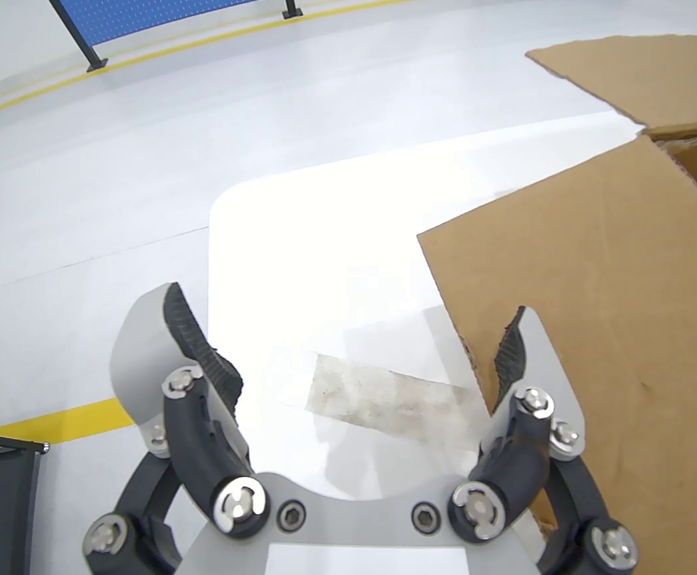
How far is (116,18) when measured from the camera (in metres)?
1.992

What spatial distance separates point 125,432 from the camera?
2.911 feet

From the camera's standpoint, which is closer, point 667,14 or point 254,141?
point 254,141

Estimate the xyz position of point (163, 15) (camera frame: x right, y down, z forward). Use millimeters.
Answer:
(-1240, -1822, 2061)

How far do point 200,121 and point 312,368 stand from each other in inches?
69.43

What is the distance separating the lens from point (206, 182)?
4.471 ft

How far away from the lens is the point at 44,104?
1.904 m

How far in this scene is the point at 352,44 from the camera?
189.2 centimetres

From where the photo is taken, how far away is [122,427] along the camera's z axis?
89.5 centimetres

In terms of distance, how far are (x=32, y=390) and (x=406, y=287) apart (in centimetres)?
133.0

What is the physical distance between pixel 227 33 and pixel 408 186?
2.550m

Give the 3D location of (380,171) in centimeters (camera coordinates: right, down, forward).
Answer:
(3.8, -13.8, 38.0)

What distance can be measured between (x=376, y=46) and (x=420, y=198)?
2008mm

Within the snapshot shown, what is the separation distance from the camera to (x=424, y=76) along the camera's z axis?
1.651 metres

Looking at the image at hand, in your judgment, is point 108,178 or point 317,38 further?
point 317,38

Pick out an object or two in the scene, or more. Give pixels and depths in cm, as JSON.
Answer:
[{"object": "white table", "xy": [315, 256], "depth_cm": 32.6}]

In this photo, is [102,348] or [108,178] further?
[108,178]

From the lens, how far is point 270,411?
0.833 feet
